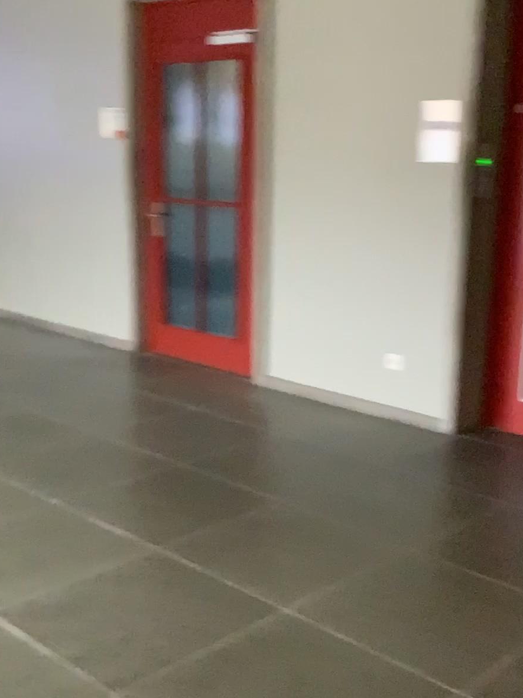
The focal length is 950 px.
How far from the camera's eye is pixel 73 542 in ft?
11.8

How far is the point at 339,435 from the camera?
4.93 metres

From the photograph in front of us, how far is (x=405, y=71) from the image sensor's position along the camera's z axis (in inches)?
195

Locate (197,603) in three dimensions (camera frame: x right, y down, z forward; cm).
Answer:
(-21, 85, 314)

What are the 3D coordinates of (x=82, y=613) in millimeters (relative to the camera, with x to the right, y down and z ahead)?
(-578, 853, 3065)

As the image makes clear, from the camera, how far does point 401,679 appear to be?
2.69m

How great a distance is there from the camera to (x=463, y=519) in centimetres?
385

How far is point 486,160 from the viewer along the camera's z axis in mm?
4745

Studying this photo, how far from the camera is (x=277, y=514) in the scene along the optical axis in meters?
3.89

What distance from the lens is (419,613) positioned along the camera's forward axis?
3085 millimetres

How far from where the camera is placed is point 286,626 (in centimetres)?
299
